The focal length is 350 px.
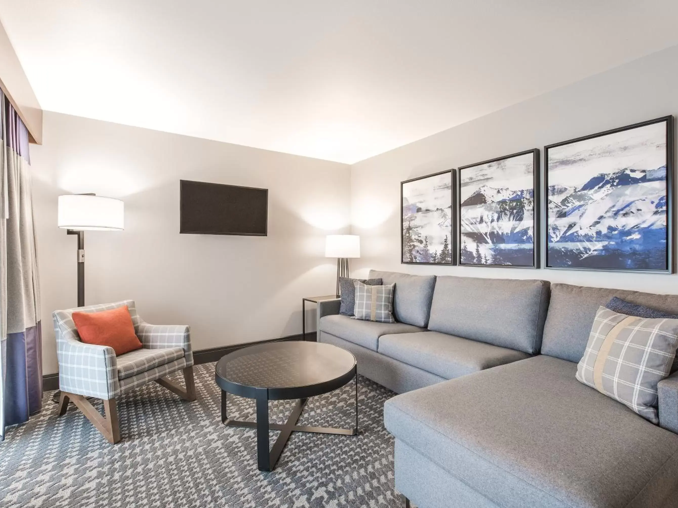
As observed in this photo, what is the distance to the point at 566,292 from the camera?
2.32m

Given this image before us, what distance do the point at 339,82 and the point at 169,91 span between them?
1.29 m

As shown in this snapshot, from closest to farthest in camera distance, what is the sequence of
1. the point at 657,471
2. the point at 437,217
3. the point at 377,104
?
the point at 657,471
the point at 377,104
the point at 437,217

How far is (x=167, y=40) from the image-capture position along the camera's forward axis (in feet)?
6.49

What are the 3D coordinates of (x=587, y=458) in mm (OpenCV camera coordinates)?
(804, 664, 1138)

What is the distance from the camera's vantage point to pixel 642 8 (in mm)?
1777

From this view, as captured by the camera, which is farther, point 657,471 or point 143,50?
point 143,50

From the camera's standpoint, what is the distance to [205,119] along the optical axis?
10.3 feet

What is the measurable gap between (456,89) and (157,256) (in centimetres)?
308

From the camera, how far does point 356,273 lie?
184 inches

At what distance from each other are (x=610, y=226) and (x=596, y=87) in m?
0.98

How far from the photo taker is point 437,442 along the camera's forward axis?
4.46ft

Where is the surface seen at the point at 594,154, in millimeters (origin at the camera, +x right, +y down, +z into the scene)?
(1747, -682, 2406)

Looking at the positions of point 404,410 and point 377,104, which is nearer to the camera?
point 404,410

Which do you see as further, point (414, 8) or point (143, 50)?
point (143, 50)

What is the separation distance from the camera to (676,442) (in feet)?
4.26

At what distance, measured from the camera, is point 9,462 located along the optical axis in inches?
74.5

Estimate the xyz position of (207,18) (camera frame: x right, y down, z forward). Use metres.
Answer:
(-0.69, -1.24, 1.80)

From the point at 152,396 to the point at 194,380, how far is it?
35cm

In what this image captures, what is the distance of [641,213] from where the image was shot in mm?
2189

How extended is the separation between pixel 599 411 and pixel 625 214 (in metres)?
1.41

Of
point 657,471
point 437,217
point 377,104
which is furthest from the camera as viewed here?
point 437,217

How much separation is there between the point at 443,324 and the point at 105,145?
11.3ft
